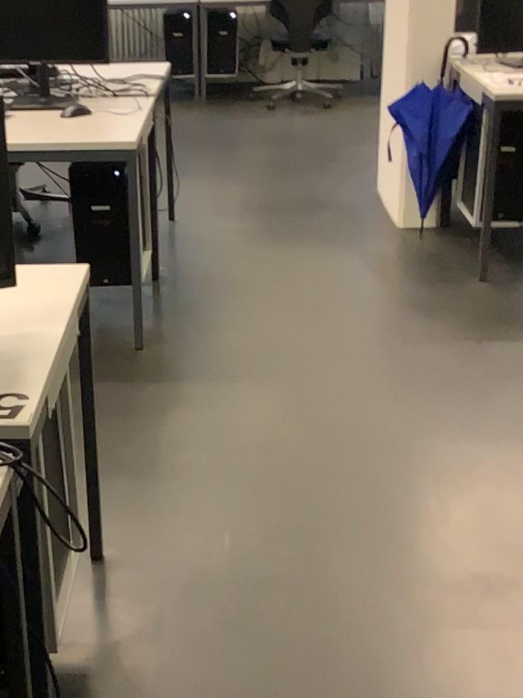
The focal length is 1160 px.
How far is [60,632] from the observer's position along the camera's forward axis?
2481mm

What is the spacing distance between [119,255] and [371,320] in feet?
3.06

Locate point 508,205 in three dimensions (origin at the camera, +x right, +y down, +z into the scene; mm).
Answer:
(1004, -585, 4818)

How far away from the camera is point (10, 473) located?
1.75 metres

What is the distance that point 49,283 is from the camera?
235 centimetres

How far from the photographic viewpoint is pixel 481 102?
4.80 metres

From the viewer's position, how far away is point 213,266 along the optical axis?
4.81 m

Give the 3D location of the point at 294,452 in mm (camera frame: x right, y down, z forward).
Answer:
(93, 288, 3258)

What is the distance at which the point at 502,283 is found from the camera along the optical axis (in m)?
4.63

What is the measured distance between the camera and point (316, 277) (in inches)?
184

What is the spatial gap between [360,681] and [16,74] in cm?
274

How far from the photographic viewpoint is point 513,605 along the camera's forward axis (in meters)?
2.58

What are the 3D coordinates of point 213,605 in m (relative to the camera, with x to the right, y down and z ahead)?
(-0.11, 0.57, 2.58)

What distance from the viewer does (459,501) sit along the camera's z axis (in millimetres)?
3012
